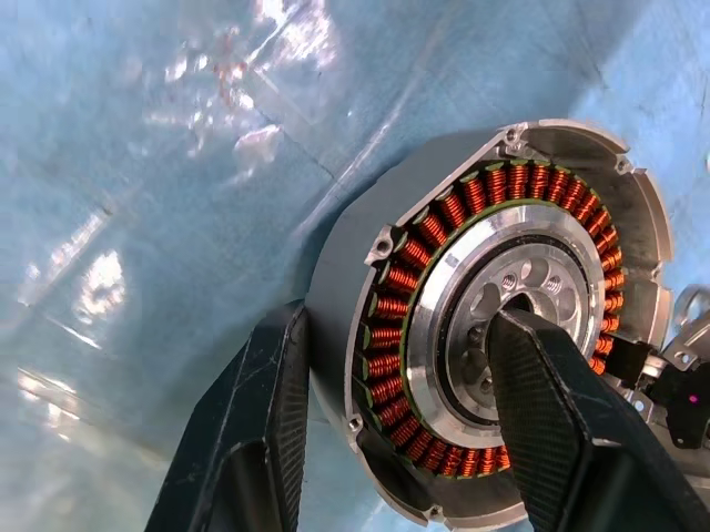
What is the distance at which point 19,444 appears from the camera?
89 mm

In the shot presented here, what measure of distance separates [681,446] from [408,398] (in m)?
0.08

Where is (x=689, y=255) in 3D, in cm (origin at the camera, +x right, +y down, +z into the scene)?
(13.4, -0.5, 17.0)

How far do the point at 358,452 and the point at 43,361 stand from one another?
6.7 cm

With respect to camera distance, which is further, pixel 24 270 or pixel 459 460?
pixel 459 460

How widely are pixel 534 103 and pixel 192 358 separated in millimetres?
115

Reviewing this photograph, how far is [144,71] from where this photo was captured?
0.09 metres

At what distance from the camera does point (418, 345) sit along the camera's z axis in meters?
0.10

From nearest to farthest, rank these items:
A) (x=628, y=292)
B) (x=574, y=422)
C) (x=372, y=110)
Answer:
(x=574, y=422) < (x=372, y=110) < (x=628, y=292)

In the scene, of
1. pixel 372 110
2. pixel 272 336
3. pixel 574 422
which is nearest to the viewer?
pixel 574 422

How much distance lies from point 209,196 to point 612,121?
12.9 centimetres

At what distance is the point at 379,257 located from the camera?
3.41 inches

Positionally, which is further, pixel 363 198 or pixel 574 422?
pixel 363 198

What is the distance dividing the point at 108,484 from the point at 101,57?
91 mm

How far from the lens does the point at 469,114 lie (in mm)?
117

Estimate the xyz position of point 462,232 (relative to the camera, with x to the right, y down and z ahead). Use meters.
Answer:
(0.024, -0.008, 0.094)

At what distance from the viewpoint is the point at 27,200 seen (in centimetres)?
8.1

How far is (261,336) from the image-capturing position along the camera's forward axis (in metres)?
0.09

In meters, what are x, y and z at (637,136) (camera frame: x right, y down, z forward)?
(0.098, -0.044, 0.147)

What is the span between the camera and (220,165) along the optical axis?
0.09 metres

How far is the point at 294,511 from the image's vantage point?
74 mm

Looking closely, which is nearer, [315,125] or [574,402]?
[574,402]

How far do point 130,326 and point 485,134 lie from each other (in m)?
0.09
